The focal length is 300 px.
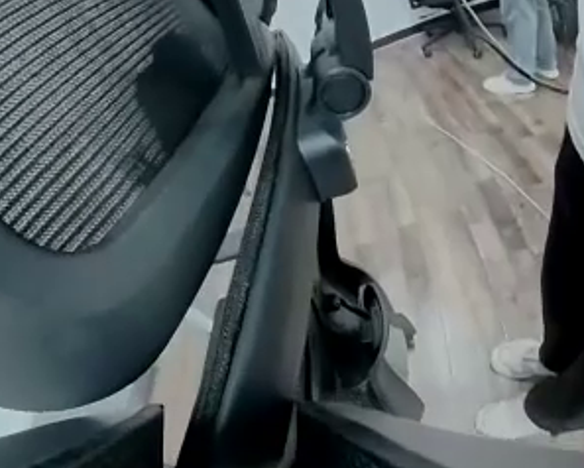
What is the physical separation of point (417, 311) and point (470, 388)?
0.299 meters

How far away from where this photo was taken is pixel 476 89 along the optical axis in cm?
152.3

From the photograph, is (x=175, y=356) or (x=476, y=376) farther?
(x=175, y=356)

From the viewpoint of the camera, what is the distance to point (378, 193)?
1.385 m

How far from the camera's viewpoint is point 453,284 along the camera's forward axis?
980mm

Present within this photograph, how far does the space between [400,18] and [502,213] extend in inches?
78.93

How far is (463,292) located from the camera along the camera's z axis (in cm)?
94.7

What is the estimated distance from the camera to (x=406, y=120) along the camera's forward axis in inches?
63.85

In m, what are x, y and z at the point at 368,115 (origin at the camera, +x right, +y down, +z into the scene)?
(0.486, -0.737, 1.812)

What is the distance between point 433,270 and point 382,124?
3.262 ft

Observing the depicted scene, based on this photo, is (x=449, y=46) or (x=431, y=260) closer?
(x=431, y=260)

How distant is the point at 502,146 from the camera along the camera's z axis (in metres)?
1.224

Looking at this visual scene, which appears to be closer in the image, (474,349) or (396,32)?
(474,349)

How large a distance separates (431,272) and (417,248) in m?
0.117

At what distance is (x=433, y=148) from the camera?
1.405 metres

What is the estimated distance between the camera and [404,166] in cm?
141.8

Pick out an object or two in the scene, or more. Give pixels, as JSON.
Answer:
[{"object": "backrest", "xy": [16, 34]}]

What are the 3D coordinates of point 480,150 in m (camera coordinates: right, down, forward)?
(0.863, -0.385, 1.269)
